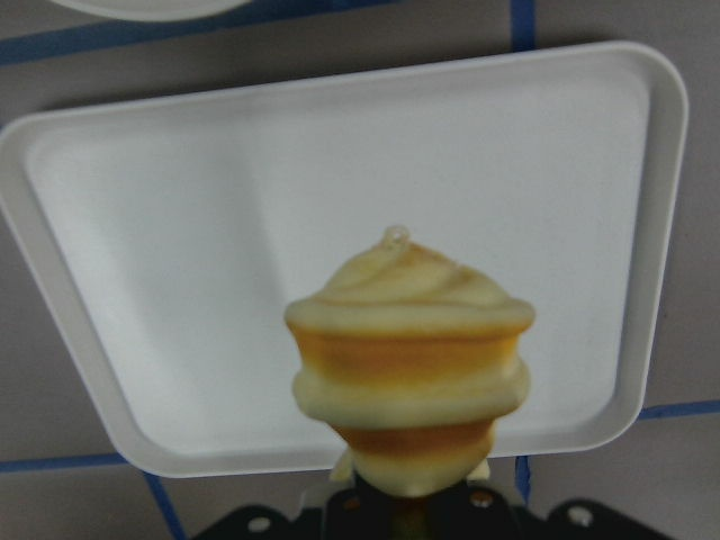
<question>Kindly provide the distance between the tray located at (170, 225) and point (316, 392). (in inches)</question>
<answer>approximately 6.7 in</answer>
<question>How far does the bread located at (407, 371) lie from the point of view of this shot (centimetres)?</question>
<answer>approximately 11.6 cm</answer>
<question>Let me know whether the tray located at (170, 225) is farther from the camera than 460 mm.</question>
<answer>no</answer>
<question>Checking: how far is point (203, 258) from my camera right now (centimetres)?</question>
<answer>approximately 26.7 cm</answer>
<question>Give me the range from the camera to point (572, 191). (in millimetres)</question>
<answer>approximately 245 mm</answer>
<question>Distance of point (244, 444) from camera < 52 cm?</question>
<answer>yes</answer>
